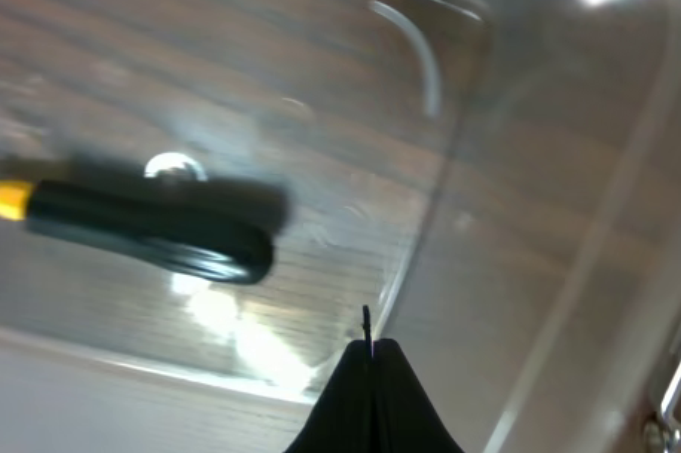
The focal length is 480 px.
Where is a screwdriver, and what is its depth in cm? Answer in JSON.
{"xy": [194, 241], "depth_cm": 16.0}
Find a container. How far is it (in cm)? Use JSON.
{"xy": [479, 107], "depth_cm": 15.8}
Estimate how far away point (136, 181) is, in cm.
16.3
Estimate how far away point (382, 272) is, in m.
0.178
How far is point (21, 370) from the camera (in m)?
0.188
